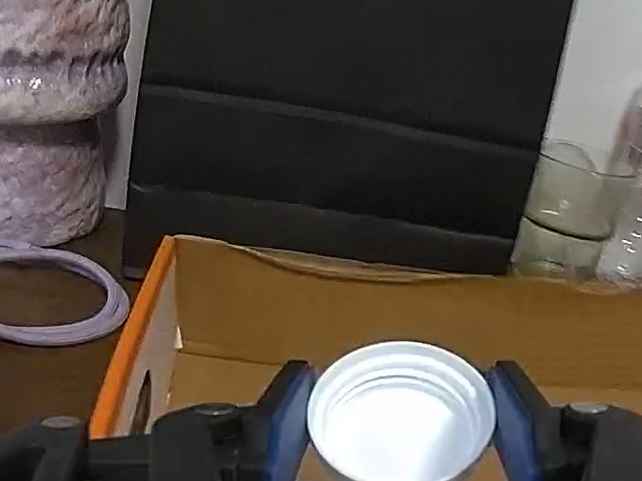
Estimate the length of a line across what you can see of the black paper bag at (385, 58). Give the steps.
True span ≈ 24.9 cm
Edge pixels: (149, 13), (554, 91)
Apparent span = sqrt((554 - 149)^2 + (91 - 13)^2) = 412 px
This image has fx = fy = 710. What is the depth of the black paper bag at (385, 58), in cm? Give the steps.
Distance = focal length * true span / apparent span = 710 * 24.9 / 412 = 42.9 cm
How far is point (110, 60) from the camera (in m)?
0.431
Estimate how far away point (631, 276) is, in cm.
57.1
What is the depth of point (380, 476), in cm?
12.0
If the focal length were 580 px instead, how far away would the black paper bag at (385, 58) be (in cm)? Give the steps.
Distance = focal length * true span / apparent span = 580 * 24.9 / 412 = 35.1 cm
